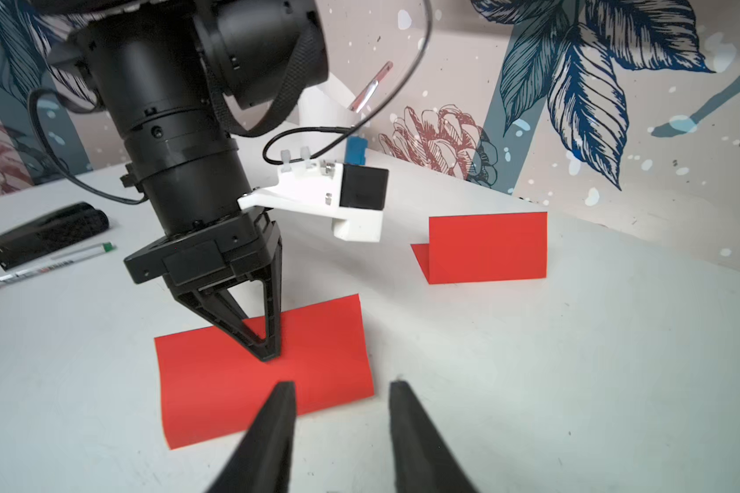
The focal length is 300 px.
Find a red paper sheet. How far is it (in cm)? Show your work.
Location: (229, 395)
Endpoints: (160, 394), (366, 350)
Span in pixels = sqrt((366 - 160)**2 + (394 - 350)**2) = 211 px
Actual span ~ 13.7 cm
Depth = focal length * actual span / span in pixels = 300 * 13.7 / 211 = 19.5 cm
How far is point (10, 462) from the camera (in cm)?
19.3
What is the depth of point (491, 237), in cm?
34.0
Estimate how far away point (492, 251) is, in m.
0.34
